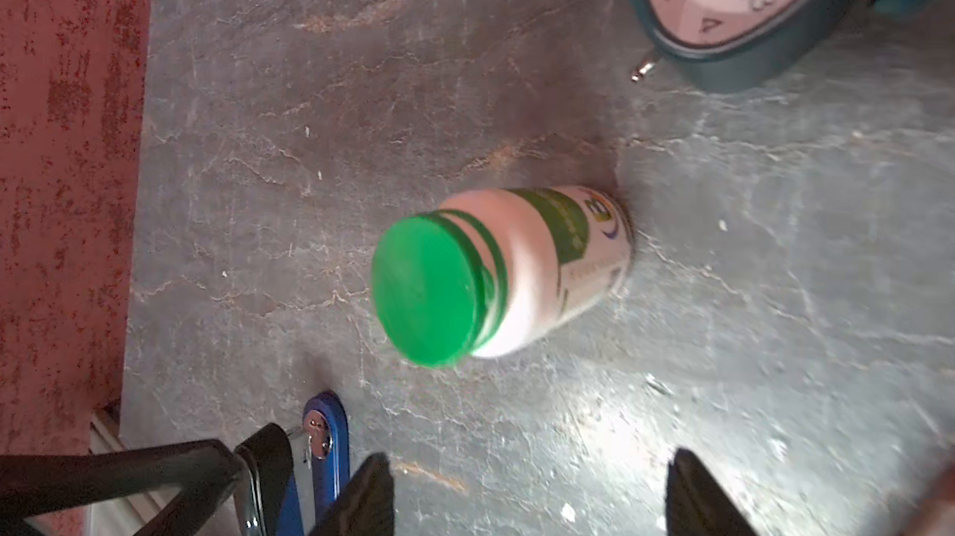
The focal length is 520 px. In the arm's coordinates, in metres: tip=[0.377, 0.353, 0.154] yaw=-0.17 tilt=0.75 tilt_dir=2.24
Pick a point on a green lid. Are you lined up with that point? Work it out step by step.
Green lid: pixel (431, 279)
Where the gripper would land if it went straight down: (710, 327)
Gap right in the image ≈ -0.046 m
Gap up in the image ≈ 0.029 m
Image right, in the arm's axes = (cos(yaw), sin(yaw)) = (cos(-0.17), sin(-0.17)) = (0.986, -0.169)
Image up, in the arm's axes = (-sin(yaw), cos(yaw)) = (0.169, 0.986)
Move = gap right * image right + gap up * image up = -0.046 * (0.986, -0.169) + 0.029 * (0.169, 0.986) = (-0.040, 0.036) m
Goal = tip + move = (0.377, 0.353) + (-0.040, 0.036) = (0.337, 0.389) m
Distance to move = sqrt((-0.040)^2 + 0.036^2) = 0.054 m
Lined up (within 0.02 m)? 0.054 >= 0.02, so no
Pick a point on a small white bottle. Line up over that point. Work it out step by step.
Small white bottle: pixel (487, 270)
Where the gripper would land if it went straight down: (710, 327)
Gap right in the image ≈ -0.033 m
Gap up in the image ≈ 0.031 m
Image right, in the arm's axes = (cos(yaw), sin(yaw)) = (cos(-0.17), sin(-0.17)) = (0.986, -0.169)
Image up, in the arm's axes = (-sin(yaw), cos(yaw)) = (0.169, 0.986)
Move = gap right * image right + gap up * image up = -0.033 * (0.986, -0.169) + 0.031 * (0.169, 0.986) = (-0.027, 0.036) m
Goal = tip + move = (0.377, 0.353) + (-0.027, 0.036) = (0.350, 0.389) m
Distance to move = sqrt((-0.027)^2 + 0.036^2) = 0.045 m
Already lined up (within 0.02 m)? 0.045 >= 0.02, so no
